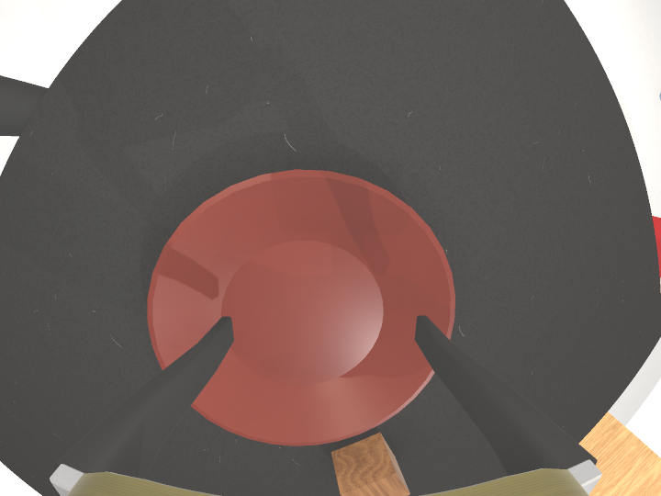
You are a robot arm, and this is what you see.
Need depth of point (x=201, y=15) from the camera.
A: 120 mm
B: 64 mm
A

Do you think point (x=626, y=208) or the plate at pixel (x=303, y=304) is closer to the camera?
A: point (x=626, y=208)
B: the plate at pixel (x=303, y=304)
B

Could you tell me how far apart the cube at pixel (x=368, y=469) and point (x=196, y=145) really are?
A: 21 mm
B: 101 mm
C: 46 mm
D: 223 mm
D

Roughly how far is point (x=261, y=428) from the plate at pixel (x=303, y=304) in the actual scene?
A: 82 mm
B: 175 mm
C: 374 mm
A

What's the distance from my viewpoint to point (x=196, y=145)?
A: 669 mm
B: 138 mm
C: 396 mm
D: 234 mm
B

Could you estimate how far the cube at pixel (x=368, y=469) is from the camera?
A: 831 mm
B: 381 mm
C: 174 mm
C

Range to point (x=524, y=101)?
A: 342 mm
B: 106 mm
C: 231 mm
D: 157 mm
D

